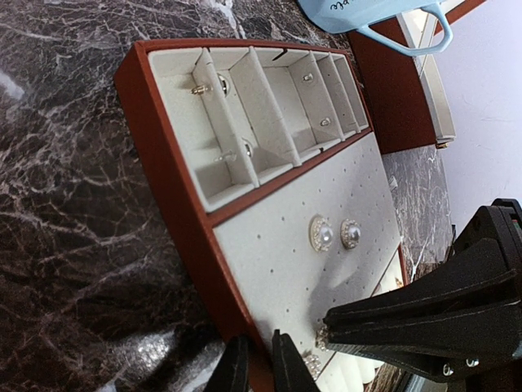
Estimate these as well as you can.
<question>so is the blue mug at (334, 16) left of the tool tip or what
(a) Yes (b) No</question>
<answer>b</answer>
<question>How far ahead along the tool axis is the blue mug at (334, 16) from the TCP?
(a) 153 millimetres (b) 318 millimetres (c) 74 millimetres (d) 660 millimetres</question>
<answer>a</answer>
